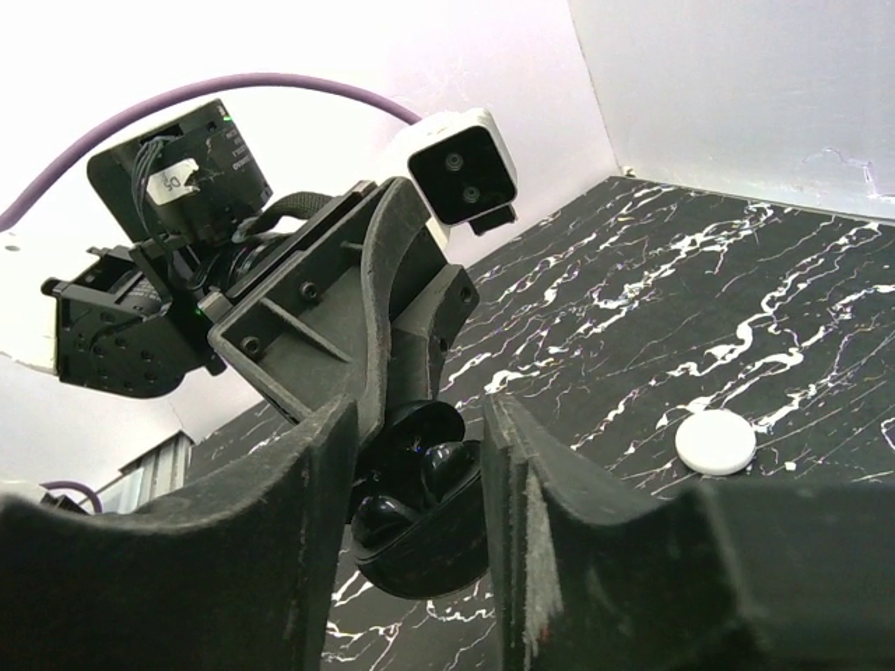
TCP to the white round puck along tool axis:
9.4 cm
gripper tip distance to the earbud at (449, 462):
1.8 cm
the white round puck left-right relation to gripper:
right
